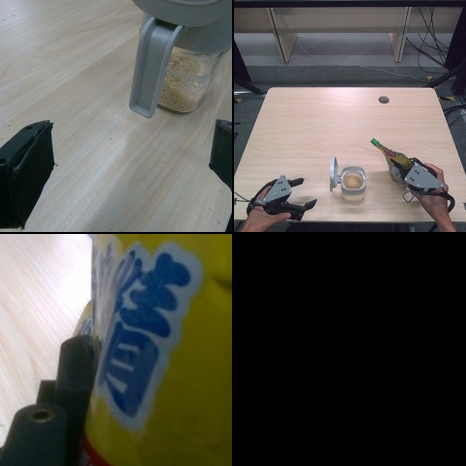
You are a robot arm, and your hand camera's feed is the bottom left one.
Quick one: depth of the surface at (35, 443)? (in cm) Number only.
6.7

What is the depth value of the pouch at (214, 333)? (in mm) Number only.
50

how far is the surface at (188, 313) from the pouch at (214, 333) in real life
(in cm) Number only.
0.5

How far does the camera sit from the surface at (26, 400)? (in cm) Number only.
23.7

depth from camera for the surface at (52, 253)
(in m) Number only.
0.451

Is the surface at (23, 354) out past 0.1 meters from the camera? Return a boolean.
true

